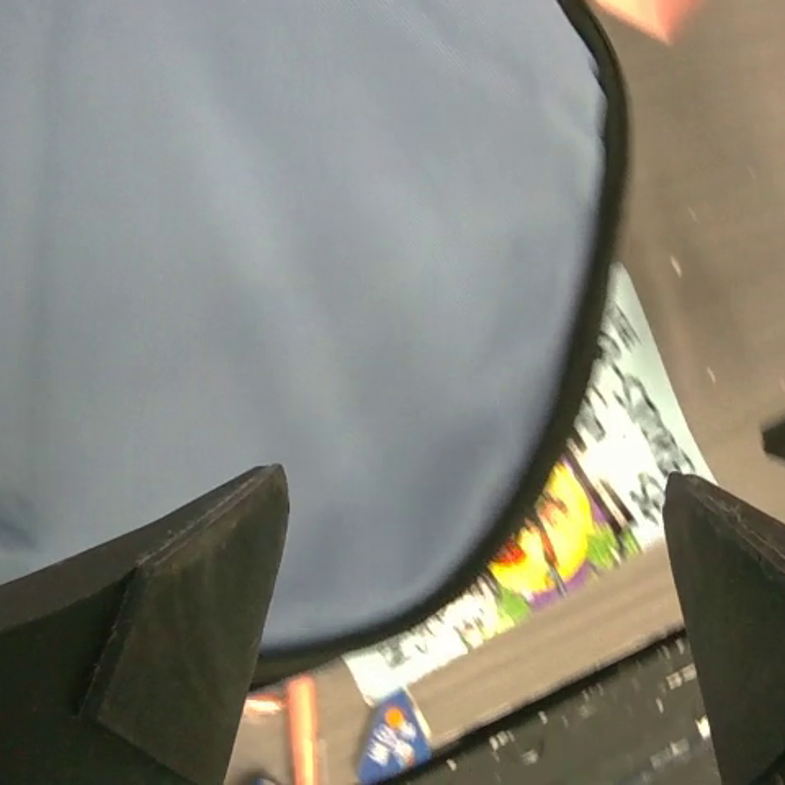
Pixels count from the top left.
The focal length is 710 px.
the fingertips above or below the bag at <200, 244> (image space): below
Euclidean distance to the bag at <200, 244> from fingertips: 15.4 cm
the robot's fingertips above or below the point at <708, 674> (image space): above
